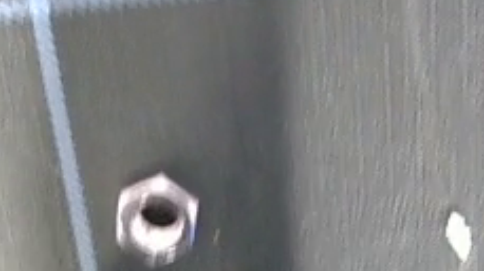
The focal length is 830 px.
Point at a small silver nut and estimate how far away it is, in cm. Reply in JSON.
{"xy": [157, 212], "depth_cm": 14.3}
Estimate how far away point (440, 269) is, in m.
0.14
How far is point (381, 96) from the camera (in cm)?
13.1
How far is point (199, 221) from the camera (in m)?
0.14
